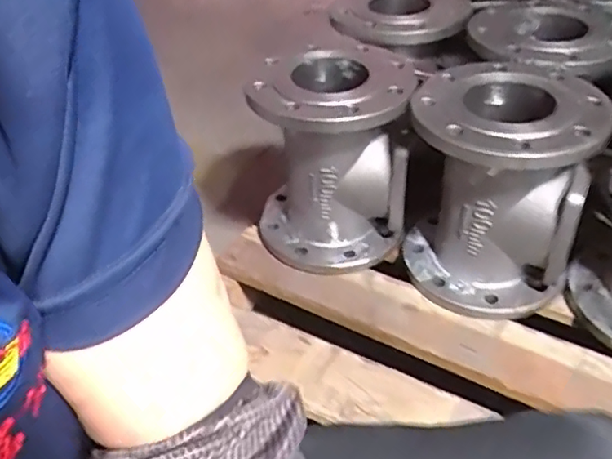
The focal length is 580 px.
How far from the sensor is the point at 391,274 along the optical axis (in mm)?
790

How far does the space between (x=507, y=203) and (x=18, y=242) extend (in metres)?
0.553

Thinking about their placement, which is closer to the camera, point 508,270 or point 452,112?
point 452,112

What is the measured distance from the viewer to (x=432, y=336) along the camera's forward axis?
70.4 centimetres

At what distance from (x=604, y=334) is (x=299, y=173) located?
1.344 ft

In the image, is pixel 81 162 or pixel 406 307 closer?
pixel 81 162

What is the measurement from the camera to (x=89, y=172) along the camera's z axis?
0.186 meters

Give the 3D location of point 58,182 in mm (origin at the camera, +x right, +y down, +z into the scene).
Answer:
(-76, -14, 179)

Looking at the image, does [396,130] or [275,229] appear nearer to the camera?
[396,130]

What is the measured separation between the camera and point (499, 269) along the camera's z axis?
2.368ft

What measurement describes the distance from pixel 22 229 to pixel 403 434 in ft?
0.802

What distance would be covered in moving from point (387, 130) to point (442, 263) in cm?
20.1

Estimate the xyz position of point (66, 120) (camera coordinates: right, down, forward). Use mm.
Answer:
(-71, -32, 171)

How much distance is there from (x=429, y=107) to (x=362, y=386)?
1.072 ft

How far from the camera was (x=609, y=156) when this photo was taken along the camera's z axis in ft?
2.800

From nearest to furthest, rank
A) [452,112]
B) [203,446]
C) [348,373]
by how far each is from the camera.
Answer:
[203,446] < [452,112] < [348,373]

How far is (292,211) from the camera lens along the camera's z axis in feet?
2.635

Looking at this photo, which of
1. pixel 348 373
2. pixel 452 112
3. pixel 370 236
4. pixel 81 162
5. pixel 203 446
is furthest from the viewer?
pixel 370 236

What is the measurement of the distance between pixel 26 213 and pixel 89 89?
1.68 inches

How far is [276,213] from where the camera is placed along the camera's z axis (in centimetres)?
85.3

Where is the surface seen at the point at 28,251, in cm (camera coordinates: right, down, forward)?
(-8.8, 0.7, 18.5)

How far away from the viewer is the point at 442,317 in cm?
72.9

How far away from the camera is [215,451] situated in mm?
258
